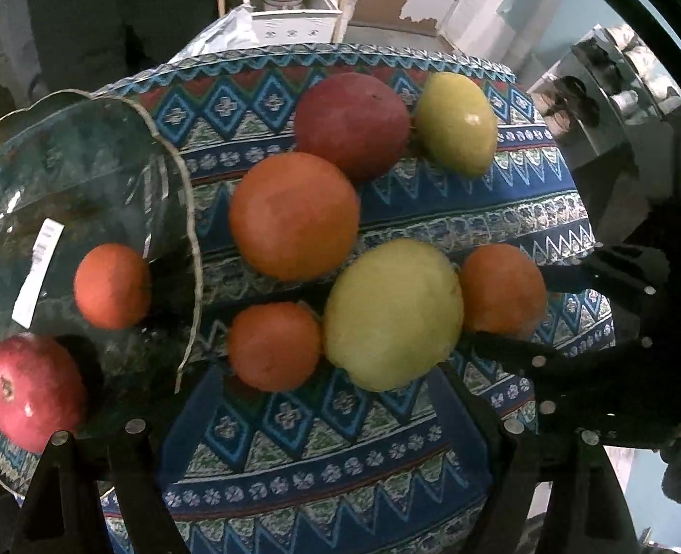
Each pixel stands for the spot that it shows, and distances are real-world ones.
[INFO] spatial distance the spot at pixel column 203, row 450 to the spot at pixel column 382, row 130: 21 centimetres
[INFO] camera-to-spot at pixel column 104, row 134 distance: 12 centimetres
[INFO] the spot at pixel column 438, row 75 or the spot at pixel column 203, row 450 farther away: the spot at pixel column 438, row 75
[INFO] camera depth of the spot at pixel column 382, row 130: 15 centimetres
